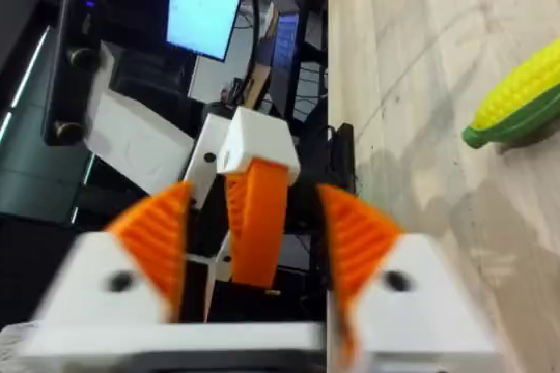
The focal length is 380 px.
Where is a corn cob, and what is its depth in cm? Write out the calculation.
Pixel: (525, 94)
Edges: (510, 72), (549, 124)
Apparent span = √((549 − 510)² + (124 − 72)²) = 65 px
True span ≈ 3.6 cm
Depth = focal length × true span ÷ apparent span = 380 × 3.6 ÷ 65 = 21.0 cm
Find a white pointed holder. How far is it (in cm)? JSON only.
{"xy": [255, 146], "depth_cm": 16.0}
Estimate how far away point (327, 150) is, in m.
0.51
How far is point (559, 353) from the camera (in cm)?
18.6
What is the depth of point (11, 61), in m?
2.40
